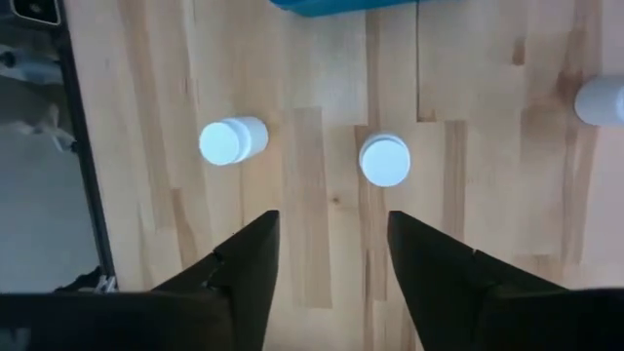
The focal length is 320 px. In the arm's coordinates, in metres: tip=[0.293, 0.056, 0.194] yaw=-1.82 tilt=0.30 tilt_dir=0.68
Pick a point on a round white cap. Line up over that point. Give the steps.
Round white cap: pixel (384, 156)
Spot straight below the gripper: (368, 168)
Offset right in the picture: about 0.011 m
Offset up in the picture: about 0.009 m
Picture right, in the arm's axes = (cos(yaw), sin(yaw)) = (cos(-1.82), sin(-1.82)) = (-0.247, -0.969)
Picture up, in the arm's axes = (-sin(yaw), cos(yaw)) = (0.969, -0.247)
Move = offset right * picture right + offset up * picture up = 0.011 * (-0.247, -0.969) + 0.009 * (0.969, -0.247) = (0.006, -0.013) m
Goal = tip + move = (0.293, 0.056) + (0.006, -0.013) = (0.299, 0.043) m
Length of the move = sqrt(0.006^2 + (-0.013)^2) = 0.014 m
Lined up before moving (within 0.02 m)? 0.014 < 0.02, so yes
